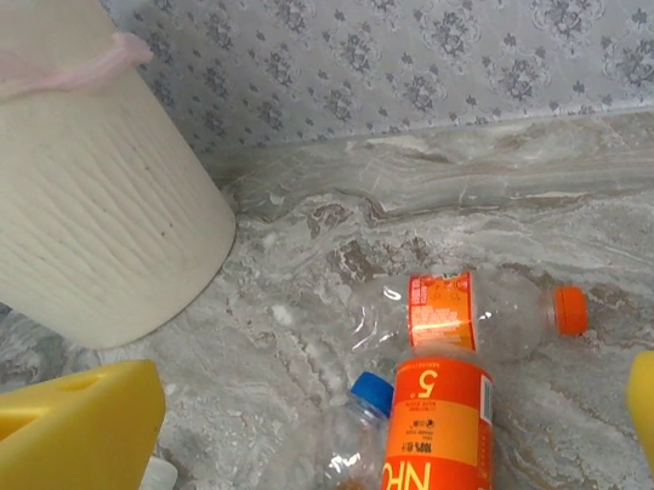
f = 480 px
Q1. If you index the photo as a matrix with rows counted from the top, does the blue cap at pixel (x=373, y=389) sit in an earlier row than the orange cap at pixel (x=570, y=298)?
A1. no

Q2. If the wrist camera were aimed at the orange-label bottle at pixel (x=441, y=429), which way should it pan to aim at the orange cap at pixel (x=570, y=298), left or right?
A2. right

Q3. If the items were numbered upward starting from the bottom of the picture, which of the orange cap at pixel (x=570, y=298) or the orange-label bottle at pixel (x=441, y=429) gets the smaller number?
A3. the orange-label bottle

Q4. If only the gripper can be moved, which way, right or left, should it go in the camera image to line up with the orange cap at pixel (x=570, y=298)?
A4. right

